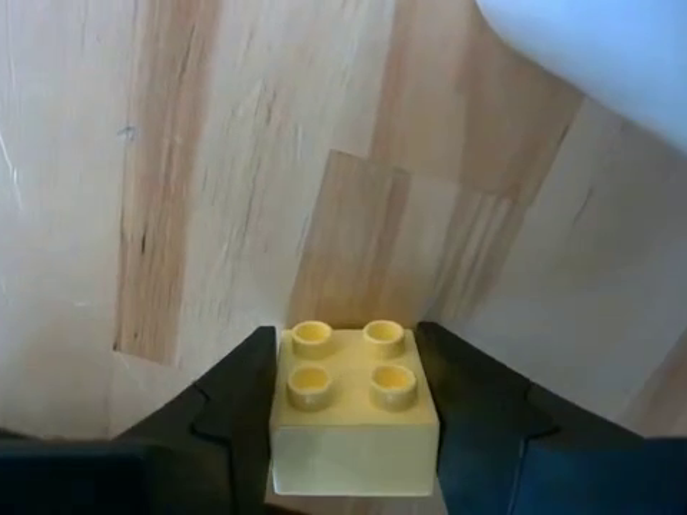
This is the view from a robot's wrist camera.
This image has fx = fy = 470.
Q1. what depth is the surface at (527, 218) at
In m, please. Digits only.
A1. 0.100

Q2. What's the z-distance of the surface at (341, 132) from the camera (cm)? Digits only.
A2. 9.4

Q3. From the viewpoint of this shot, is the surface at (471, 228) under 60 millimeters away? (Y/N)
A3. N

